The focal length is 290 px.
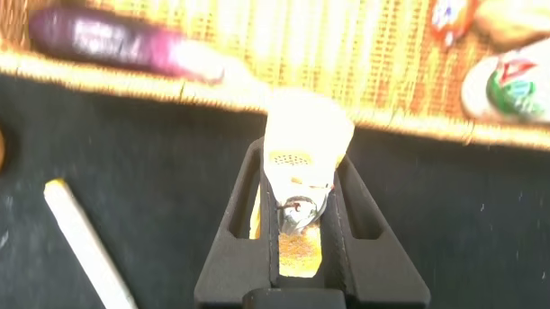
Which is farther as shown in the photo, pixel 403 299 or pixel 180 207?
pixel 180 207

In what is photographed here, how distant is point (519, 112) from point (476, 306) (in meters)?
0.18

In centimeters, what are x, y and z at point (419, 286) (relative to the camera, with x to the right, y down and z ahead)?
(3.3, 3.1, 6.7)

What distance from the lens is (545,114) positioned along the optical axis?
0.18m

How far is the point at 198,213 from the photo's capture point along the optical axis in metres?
0.25

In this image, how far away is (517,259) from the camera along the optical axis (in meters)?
0.26

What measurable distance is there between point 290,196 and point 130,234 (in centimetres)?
21.4

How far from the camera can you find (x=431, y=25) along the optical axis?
0.736 feet

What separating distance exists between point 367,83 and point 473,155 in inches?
4.46

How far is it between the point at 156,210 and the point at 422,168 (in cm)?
23.2

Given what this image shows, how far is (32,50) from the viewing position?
0.20m

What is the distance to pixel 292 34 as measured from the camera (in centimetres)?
23.6

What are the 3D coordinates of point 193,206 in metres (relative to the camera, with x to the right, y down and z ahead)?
(-0.071, 0.045, 0.251)

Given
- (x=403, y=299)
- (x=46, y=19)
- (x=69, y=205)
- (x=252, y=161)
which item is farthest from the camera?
(x=69, y=205)

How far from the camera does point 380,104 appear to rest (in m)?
0.24

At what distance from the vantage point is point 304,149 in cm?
8.9

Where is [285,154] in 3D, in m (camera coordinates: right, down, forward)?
(0.003, 0.000, 0.090)

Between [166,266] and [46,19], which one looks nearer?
[46,19]

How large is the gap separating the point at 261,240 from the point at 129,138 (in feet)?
0.68

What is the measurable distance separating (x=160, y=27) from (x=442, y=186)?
0.26 meters

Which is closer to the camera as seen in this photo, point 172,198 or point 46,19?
point 46,19

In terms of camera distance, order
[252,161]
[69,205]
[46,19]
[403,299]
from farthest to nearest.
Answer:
[69,205], [46,19], [252,161], [403,299]

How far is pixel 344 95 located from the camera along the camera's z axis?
0.783ft
